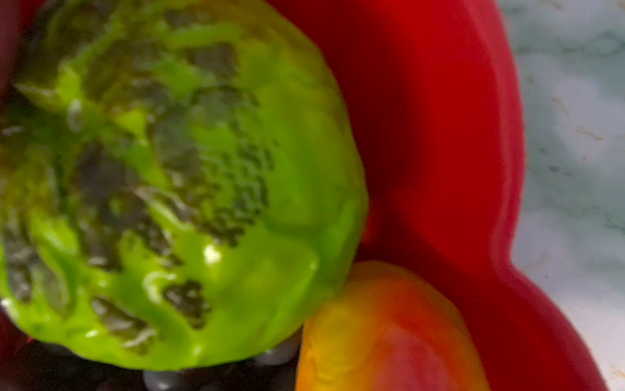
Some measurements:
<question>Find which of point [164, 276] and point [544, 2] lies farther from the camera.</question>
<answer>point [544, 2]</answer>
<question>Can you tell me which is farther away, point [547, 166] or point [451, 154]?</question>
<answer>point [547, 166]</answer>
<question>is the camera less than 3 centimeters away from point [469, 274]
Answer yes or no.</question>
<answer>No</answer>
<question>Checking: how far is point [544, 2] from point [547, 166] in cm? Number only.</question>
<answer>3.7</answer>
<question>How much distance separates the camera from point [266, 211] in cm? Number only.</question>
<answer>7.1</answer>
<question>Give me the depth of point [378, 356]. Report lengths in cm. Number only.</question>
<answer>7.9</answer>
